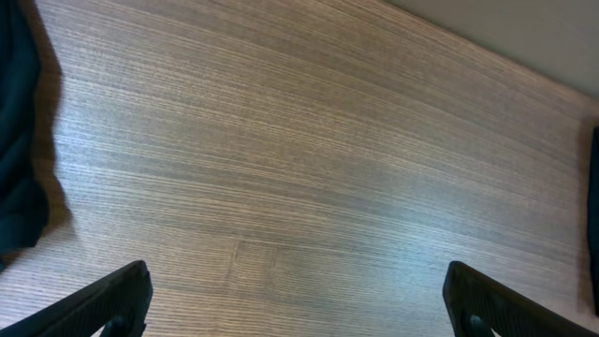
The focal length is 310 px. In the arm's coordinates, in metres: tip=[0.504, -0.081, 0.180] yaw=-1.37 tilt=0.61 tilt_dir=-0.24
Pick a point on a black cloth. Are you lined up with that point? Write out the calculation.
Black cloth: pixel (23, 201)
Going straight down, the gripper lands at: (239, 223)
Gap right in the image ≈ -0.151 m
Gap up in the image ≈ 0.019 m
Image right, in the arm's axes = (cos(yaw), sin(yaw)) = (cos(-1.37), sin(-1.37)) = (0.199, -0.980)
Image up, in the arm's axes = (-sin(yaw), cos(yaw)) = (0.980, 0.199)
Move = gap right × image right + gap up × image up = -0.151 × (0.199, -0.980) + 0.019 × (0.980, 0.199) = (-0.011, 0.152) m
Goal = tip + move = (0.504, -0.081) + (-0.011, 0.152) = (0.493, 0.071) m
Length of the move = √((-0.011)² + 0.152²) = 0.152 m
Lined up (within 0.02 m)? 0.152 ≥ 0.02, so no
